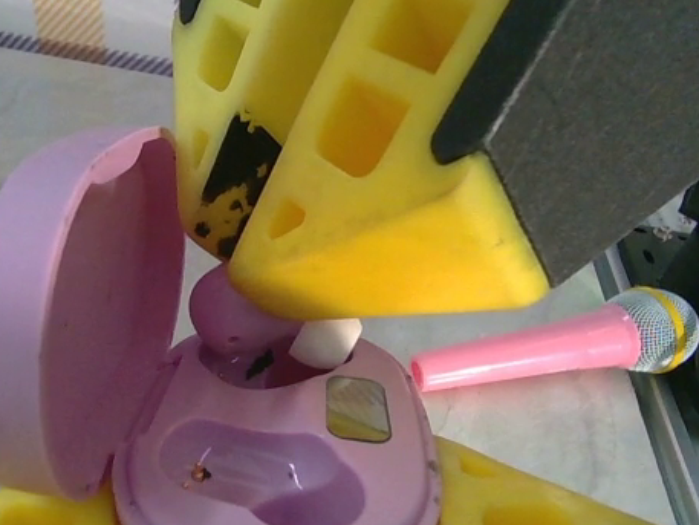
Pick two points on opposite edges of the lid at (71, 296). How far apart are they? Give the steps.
Real size ≈ 3.8 cm
Opposite edges: (33, 490), (104, 131)
Apparent size = √((104 − 33)² + (490 − 131)²) = 366 px
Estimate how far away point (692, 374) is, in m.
0.36
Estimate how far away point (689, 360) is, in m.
0.37
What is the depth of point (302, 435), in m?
0.07
